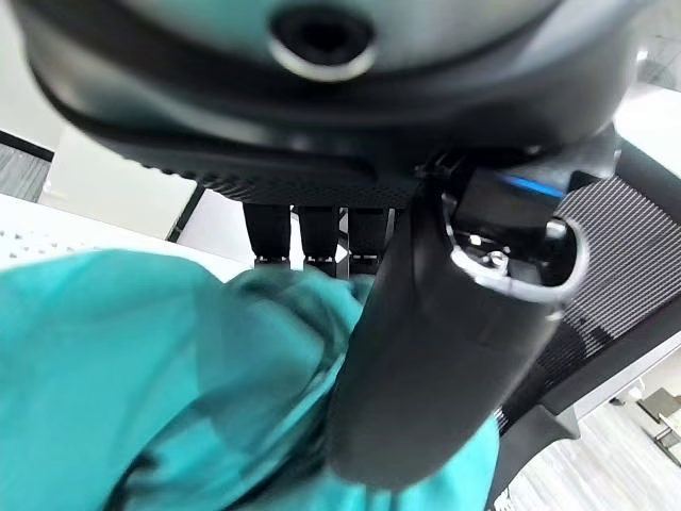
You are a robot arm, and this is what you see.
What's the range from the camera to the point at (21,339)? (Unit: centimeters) 12cm.
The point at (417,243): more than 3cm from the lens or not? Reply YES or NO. YES.
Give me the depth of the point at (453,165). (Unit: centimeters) 7cm.
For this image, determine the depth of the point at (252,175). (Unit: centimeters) 7cm.
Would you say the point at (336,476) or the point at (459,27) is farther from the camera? The point at (336,476).
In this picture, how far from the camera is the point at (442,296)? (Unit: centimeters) 6cm.
